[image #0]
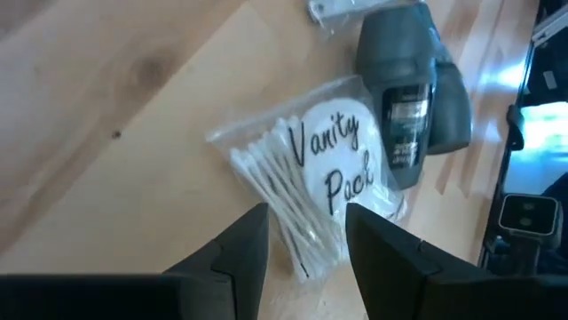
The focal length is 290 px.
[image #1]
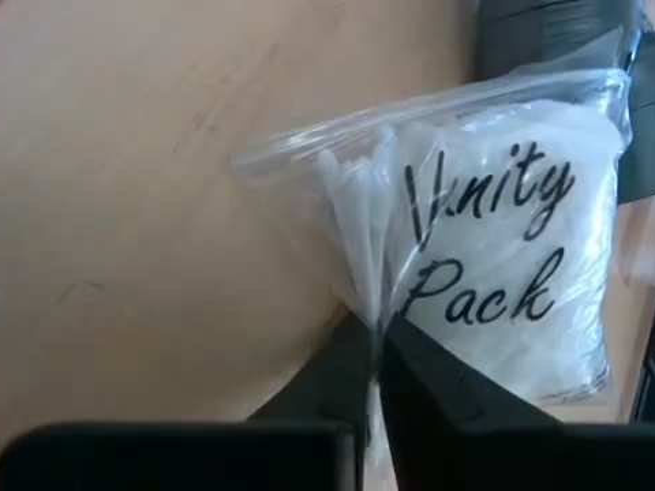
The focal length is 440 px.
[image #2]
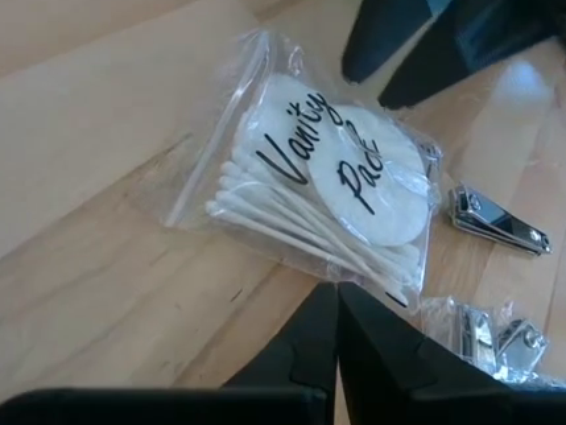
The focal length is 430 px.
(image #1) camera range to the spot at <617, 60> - 13.0 cm
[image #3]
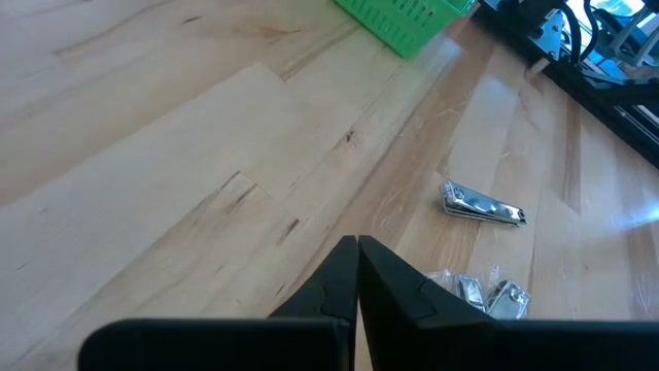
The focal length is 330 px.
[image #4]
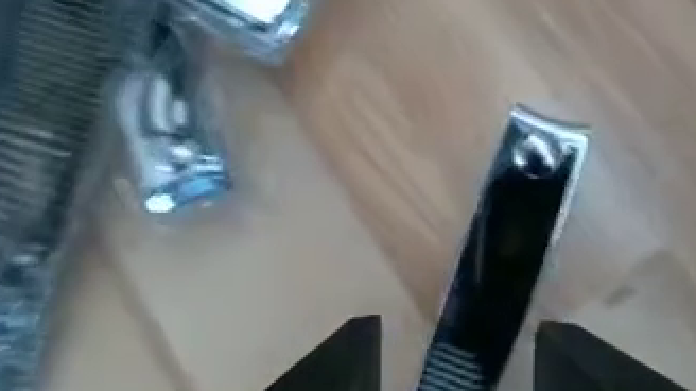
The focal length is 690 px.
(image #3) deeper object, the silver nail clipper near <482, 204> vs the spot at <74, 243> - The silver nail clipper near <482, 204>
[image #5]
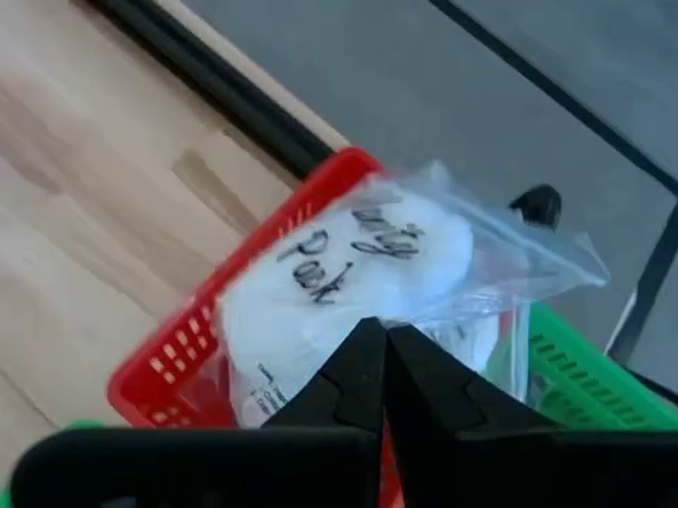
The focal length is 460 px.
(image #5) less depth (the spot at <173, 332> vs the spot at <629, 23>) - The spot at <173, 332>
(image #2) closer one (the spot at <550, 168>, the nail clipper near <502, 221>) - The nail clipper near <502, 221>
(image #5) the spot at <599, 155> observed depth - 161.2 cm
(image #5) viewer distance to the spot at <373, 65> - 151.2 cm
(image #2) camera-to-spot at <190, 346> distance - 12.3 cm
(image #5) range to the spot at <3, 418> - 19.8 cm
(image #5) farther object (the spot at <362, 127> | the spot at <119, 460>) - The spot at <362, 127>
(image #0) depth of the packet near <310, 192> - 13.1 cm
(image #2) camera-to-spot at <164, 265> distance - 12.9 cm
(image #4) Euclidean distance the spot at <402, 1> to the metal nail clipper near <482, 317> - 6.5 cm
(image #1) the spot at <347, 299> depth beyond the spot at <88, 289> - 3.1 cm
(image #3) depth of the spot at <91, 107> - 14.6 cm
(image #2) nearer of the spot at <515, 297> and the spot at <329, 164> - The spot at <329, 164>
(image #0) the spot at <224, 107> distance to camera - 13.7 cm
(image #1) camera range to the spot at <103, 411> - 8.1 cm
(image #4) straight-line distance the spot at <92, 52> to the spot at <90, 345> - 5.5 cm
